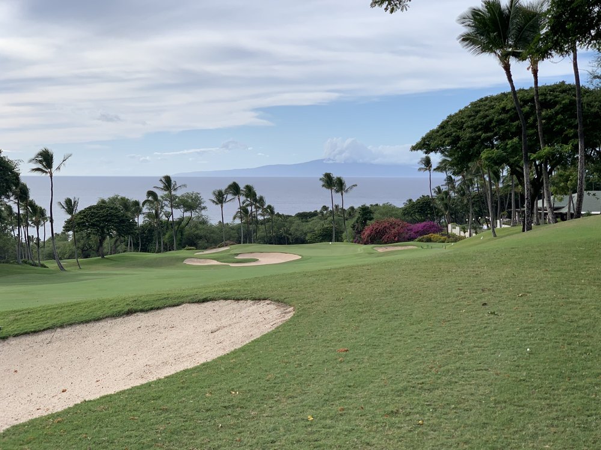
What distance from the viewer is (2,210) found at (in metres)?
60.2

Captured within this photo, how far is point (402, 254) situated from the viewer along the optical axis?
97.9 feet

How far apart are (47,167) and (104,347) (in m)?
38.6

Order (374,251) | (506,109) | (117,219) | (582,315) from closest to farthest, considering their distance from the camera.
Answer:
(582,315)
(506,109)
(374,251)
(117,219)

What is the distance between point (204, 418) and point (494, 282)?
28.8 feet

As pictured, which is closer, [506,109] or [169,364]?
[169,364]

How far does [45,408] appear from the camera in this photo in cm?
1000

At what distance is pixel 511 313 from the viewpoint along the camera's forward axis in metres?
11.3

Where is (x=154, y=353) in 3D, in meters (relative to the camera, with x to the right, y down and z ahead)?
(-3.42, 3.02, 12.72)

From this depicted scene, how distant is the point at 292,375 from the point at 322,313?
3745mm

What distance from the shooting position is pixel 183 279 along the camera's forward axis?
24.2 m

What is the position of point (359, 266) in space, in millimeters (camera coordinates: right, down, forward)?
(2167, 1507, 19844)

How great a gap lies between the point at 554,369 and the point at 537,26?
2199cm

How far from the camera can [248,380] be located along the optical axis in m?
9.28

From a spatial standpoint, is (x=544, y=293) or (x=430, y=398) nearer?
(x=430, y=398)

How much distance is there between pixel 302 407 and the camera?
8102mm

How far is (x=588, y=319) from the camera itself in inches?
423

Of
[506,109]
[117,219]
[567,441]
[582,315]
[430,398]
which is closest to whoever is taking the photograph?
[567,441]

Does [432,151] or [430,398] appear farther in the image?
[432,151]

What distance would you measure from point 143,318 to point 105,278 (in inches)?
599

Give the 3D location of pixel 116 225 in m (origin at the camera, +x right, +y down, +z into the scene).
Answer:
(-23.74, 0.04, 69.88)

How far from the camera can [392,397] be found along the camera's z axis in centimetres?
816

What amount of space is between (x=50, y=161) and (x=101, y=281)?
84.4 ft
